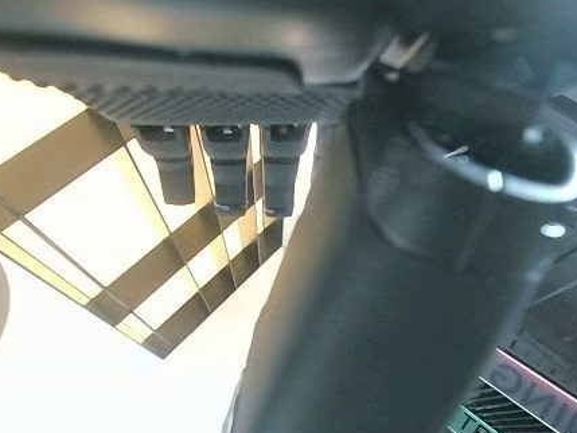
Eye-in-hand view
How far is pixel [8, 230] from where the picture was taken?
About 67.9cm.
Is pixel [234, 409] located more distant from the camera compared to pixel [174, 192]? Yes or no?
No
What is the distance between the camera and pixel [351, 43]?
The depth is 5.3cm.
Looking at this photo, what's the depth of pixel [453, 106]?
5.4cm.
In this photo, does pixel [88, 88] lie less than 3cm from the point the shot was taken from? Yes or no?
No
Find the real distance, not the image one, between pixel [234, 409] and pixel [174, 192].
Roughly 9.3cm in a straight line.
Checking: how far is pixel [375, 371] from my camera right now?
It's roughly 5.8cm from the lens.
